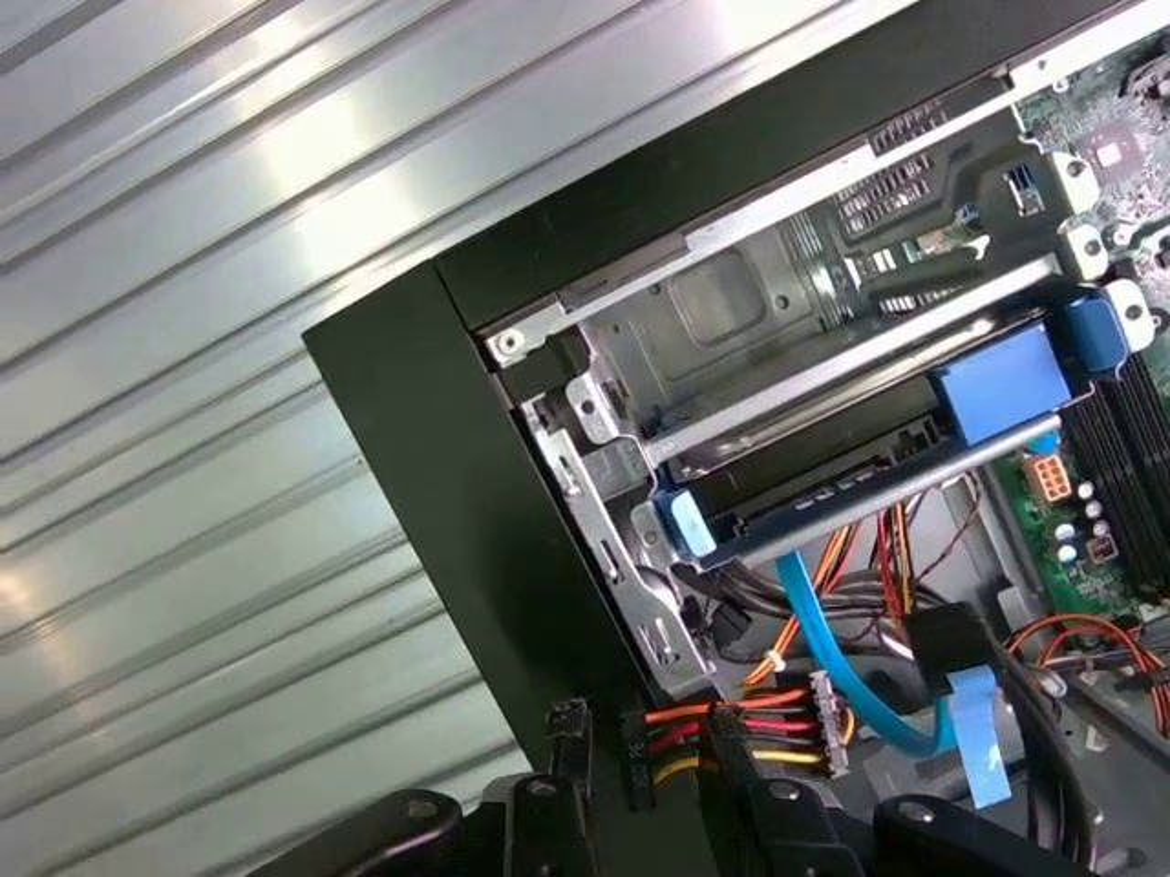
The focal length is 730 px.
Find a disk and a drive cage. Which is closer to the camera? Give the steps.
Disk: pixel (841, 485), depth: about 18.2 cm
Drive cage: pixel (733, 329), depth: about 32.3 cm
Compare the depths: 18.2 < 32.3
Closer: disk
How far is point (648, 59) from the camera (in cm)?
31.1
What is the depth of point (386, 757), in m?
0.362
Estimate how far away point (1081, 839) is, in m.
0.224
